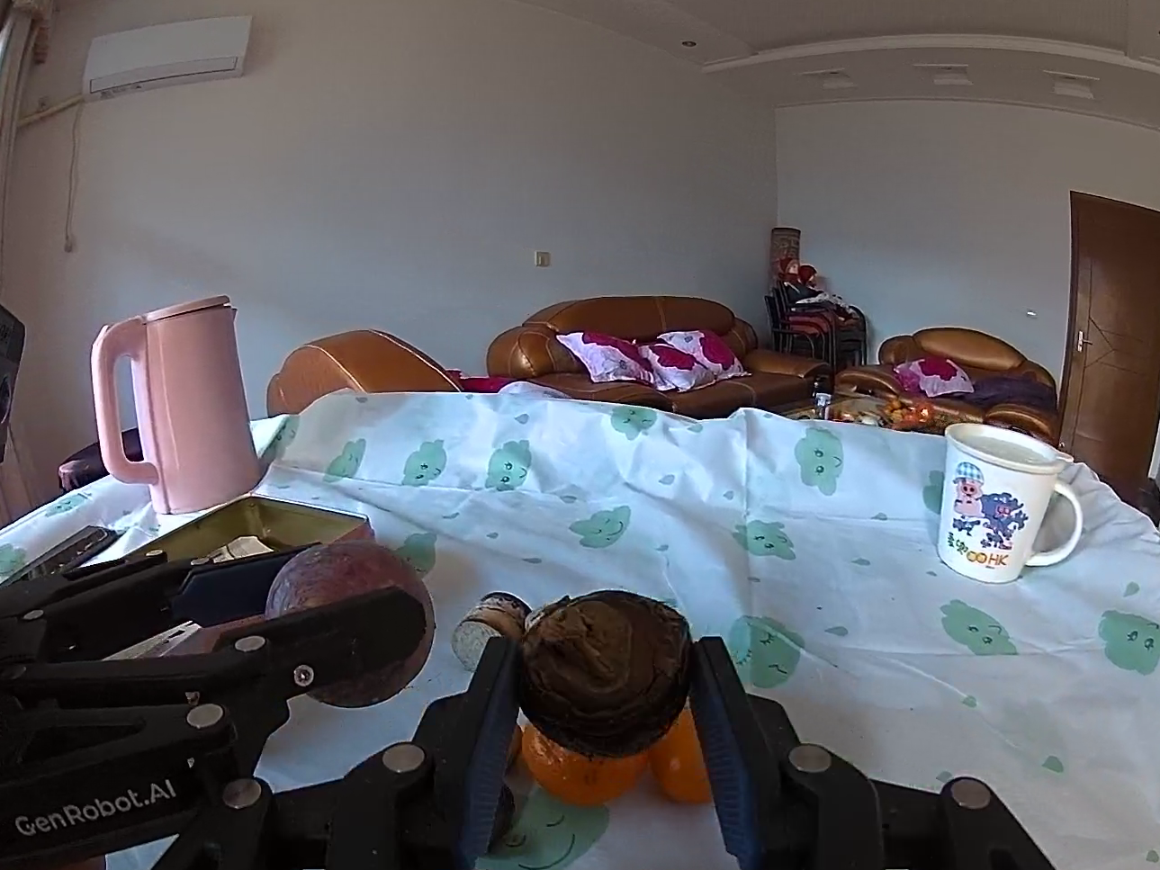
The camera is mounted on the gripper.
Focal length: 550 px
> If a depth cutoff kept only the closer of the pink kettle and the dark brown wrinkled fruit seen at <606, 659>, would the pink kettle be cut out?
Yes.
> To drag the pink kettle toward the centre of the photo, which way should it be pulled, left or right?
Right.
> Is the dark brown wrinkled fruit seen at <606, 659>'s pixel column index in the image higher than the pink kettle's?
Yes.
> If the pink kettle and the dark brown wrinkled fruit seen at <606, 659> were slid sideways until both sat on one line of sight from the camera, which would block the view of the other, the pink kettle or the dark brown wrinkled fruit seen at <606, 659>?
The dark brown wrinkled fruit.
